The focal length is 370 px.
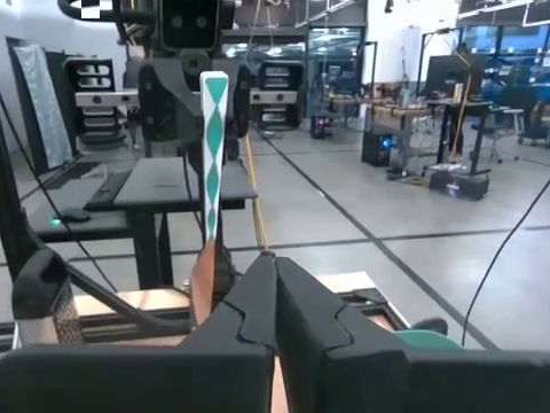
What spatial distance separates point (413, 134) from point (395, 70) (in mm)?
1492

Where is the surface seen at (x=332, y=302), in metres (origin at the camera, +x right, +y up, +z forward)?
(0.012, -0.020, 0.077)

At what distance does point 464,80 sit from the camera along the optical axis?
177.04 inches

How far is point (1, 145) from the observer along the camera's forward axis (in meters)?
0.579

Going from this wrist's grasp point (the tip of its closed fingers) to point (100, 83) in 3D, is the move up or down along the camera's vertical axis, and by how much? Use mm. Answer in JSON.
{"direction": "up", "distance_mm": 111}

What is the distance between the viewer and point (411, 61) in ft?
20.639

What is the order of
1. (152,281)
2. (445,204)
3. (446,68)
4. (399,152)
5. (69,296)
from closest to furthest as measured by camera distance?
(69,296), (152,281), (445,204), (446,68), (399,152)

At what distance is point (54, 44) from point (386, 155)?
17.423 feet

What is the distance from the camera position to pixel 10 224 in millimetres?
605

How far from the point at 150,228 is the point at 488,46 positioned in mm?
6602

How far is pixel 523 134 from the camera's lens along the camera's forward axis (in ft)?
20.751

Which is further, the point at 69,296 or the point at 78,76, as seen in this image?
the point at 69,296

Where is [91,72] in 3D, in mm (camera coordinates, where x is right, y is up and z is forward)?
(-134, 97, 258)

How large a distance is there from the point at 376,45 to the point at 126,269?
566.0cm

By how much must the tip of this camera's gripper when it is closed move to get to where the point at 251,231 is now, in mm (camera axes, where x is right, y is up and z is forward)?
(-228, -212, 3356)

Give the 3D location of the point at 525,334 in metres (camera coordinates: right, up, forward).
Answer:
(1.375, -0.706, 2.149)

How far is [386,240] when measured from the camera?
10.874ft

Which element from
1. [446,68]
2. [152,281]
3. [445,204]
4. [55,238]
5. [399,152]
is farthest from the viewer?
[399,152]

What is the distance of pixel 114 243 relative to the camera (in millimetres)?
3063

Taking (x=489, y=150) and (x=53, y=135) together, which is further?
(x=489, y=150)

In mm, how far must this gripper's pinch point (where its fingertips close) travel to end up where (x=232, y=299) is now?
36

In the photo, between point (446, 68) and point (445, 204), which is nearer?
point (445, 204)

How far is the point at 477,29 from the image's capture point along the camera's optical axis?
5978mm

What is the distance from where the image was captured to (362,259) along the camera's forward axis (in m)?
2.968

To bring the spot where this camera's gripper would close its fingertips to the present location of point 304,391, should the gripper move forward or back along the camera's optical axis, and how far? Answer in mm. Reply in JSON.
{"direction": "back", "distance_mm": 36}

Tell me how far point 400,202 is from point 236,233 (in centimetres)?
193.3

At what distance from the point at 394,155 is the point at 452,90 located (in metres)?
1.231
